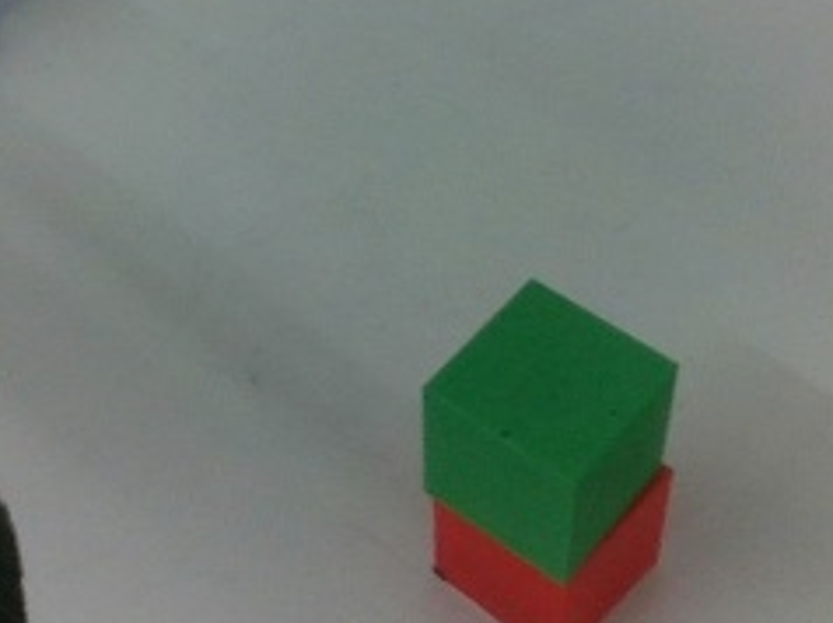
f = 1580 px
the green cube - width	63 millimeters.
